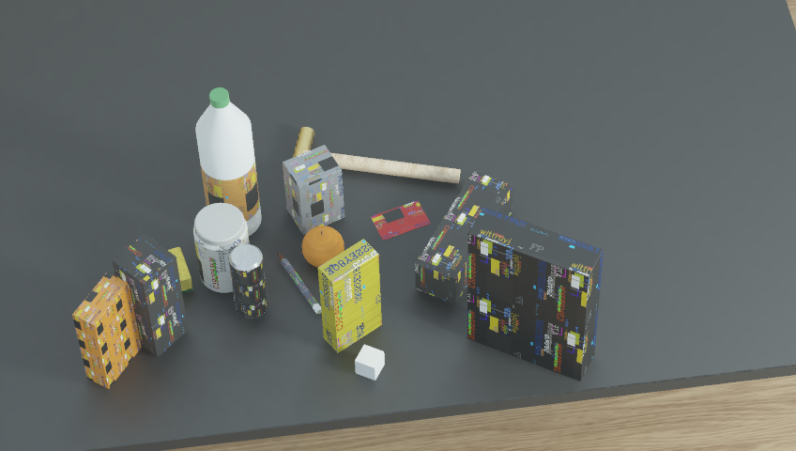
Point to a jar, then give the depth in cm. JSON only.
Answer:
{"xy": [218, 243], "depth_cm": 345.7}

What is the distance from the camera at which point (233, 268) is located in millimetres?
3432

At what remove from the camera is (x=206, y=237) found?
3.457m

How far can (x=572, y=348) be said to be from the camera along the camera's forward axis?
337.9 centimetres

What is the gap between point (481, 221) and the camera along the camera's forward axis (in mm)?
3291

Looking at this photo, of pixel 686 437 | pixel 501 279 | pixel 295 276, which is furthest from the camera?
pixel 686 437

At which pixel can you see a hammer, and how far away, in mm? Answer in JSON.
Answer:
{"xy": [379, 163], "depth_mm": 3689}

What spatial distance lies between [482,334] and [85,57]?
0.933 m

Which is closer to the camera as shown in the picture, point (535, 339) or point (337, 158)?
point (535, 339)

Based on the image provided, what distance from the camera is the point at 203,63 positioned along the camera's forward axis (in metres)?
3.874

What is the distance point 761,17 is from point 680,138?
0.327 metres

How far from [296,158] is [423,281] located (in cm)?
29.1

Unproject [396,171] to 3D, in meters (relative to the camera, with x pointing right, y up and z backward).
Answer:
(-0.002, 0.091, -3.686)

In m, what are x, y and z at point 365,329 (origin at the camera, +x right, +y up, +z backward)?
(-0.052, -0.165, -3.489)

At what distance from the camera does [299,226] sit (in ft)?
11.908

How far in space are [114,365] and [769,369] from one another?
40.47 inches

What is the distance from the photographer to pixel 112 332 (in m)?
3.377

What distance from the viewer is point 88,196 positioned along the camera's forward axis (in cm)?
369.1

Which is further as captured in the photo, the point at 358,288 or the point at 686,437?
the point at 686,437
